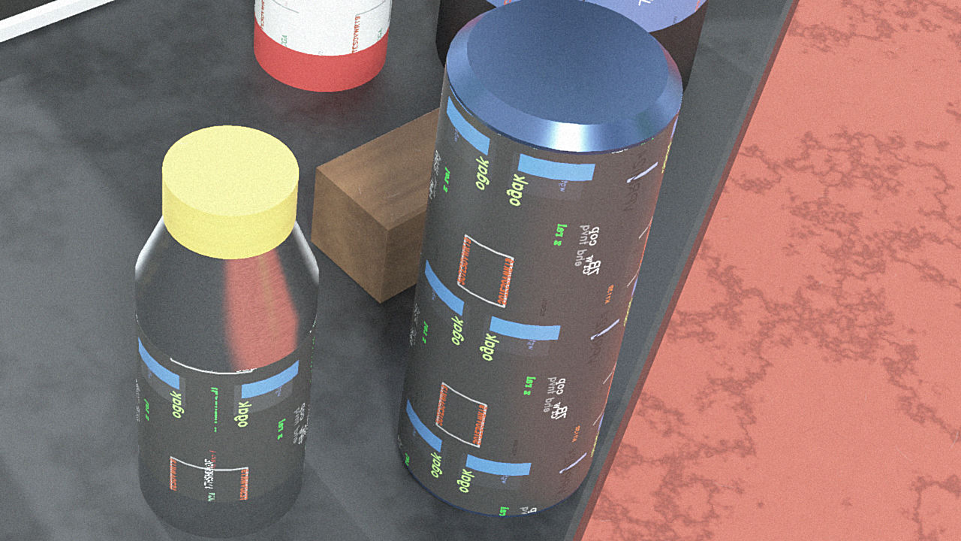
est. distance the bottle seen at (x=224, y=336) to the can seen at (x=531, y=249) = 3 in
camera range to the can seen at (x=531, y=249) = 16 in
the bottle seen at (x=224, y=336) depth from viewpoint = 16 in
